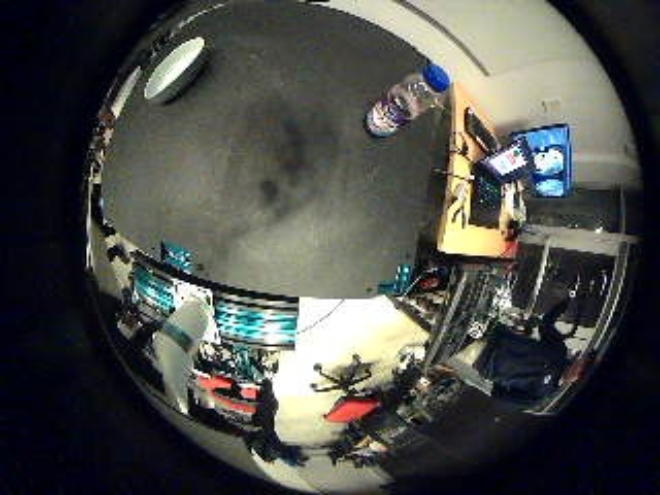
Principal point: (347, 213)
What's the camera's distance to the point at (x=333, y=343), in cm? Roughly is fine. 114 centimeters
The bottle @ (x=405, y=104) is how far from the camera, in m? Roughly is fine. 0.20 meters
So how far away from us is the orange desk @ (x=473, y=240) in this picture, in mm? 554 millimeters
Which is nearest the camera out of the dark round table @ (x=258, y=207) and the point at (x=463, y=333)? the dark round table @ (x=258, y=207)
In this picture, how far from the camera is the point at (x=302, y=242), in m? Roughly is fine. 0.29 meters
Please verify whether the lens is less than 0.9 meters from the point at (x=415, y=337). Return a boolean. false
